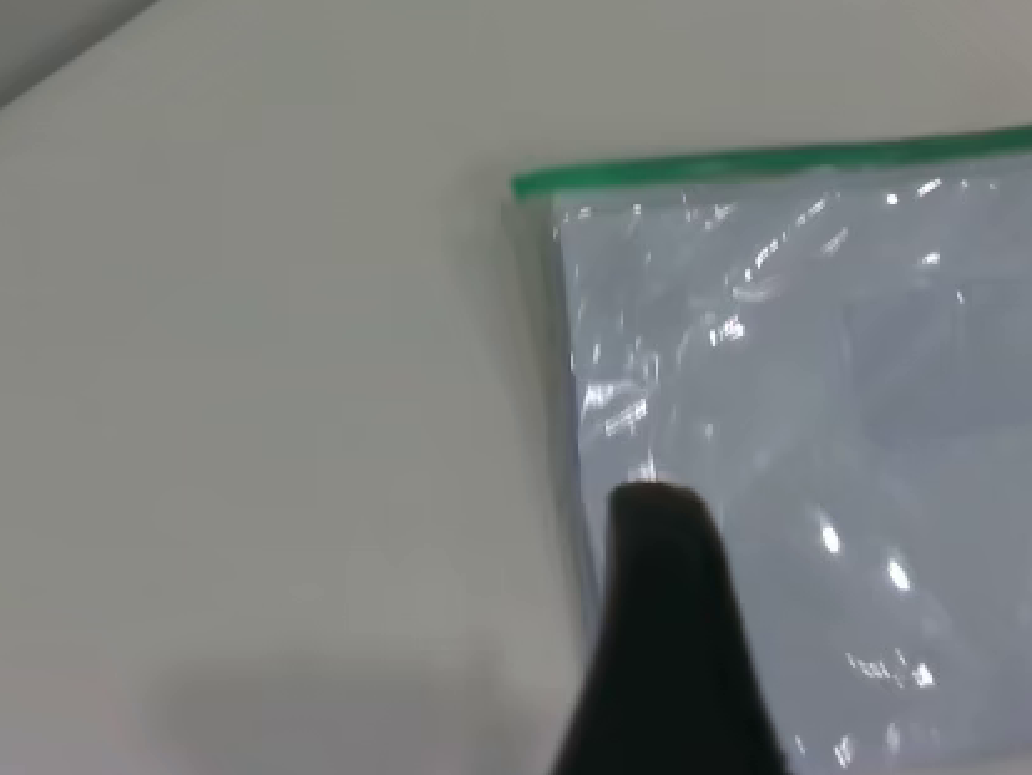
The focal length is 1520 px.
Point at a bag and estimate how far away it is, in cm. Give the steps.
Position in the image: (896, 427)
Opposite edges: (861, 145), (924, 767)
Size in pixels = √((924 - 861)² + (767 - 145)²) = 625 px
True size ≈ 23.8 cm
Distance = focal length · true size / size in pixels = 1520 · 23.8 / 625 = 57.9 cm
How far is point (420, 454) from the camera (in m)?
0.580
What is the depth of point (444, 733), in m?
0.551
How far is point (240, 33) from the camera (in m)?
0.632
